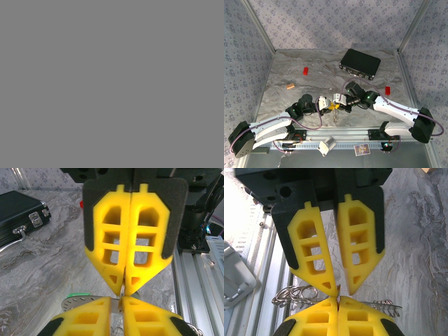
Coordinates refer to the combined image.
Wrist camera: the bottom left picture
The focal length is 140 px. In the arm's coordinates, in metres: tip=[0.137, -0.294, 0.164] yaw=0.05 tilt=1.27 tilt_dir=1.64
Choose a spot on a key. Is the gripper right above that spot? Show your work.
Key: pixel (123, 300)
Where the gripper would land: (115, 303)
Offset right in the picture ≈ 0.005 m
Offset up in the picture ≈ -0.004 m
Picture right, in the arm's axes = (cos(yaw), sin(yaw)) = (cos(0.05), sin(0.05)) = (0.999, 0.050)
Picture up, in the arm's axes = (-sin(yaw), cos(yaw)) = (-0.050, 0.999)
Move = offset right * picture right + offset up * picture up = 0.005 * (0.999, 0.050) + (-0.004) * (-0.050, 0.999) = (0.005, -0.004) m
New position = tip + move = (0.137, -0.294) + (0.005, -0.004) = (0.142, -0.298) m
Length of the move = sqrt(0.005^2 + (-0.004)^2) = 0.006 m
Lined up (within 0.02 m)? 0.006 < 0.02, so yes
